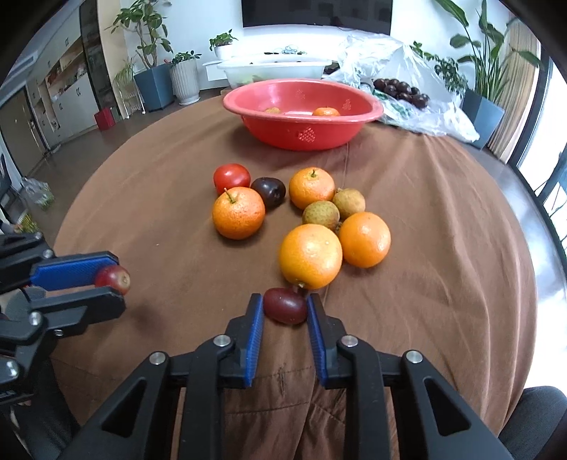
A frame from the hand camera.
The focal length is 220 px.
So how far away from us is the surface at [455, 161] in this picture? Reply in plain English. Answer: About 0.224 m from the camera.
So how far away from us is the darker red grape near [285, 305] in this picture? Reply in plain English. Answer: About 0.106 m from the camera.
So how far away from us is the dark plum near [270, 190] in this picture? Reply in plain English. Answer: About 0.150 m from the camera.
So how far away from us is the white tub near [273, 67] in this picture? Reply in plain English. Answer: About 0.252 m from the camera.
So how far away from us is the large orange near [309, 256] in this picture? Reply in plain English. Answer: About 0.104 m from the camera.
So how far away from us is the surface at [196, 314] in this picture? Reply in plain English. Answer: About 0.116 m from the camera.
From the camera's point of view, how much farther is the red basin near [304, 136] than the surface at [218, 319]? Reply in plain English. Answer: 0.067 m behind.
